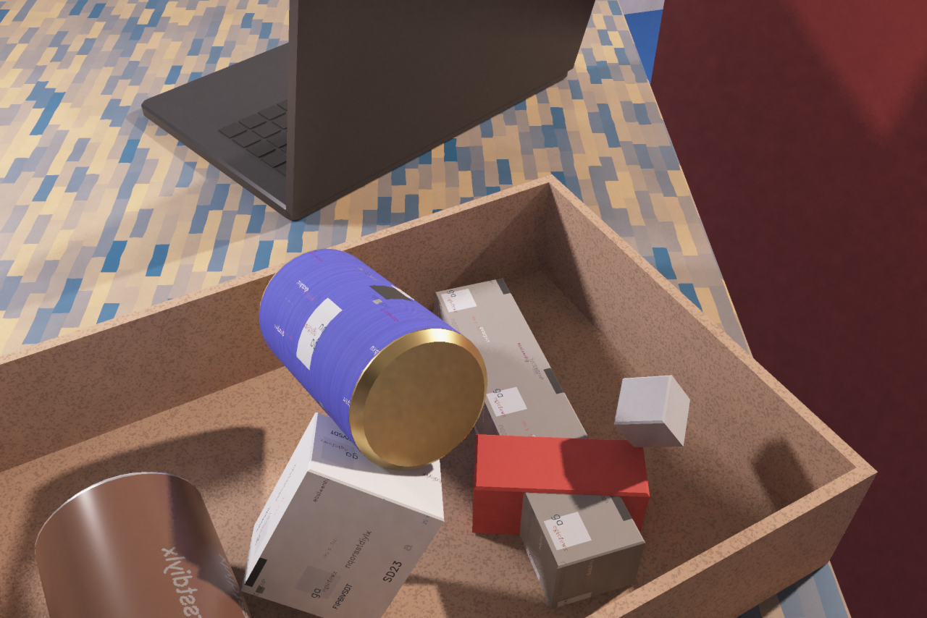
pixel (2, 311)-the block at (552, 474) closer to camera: block at (552, 474)
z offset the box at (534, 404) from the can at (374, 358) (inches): 4.2
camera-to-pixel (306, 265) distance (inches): 17.3
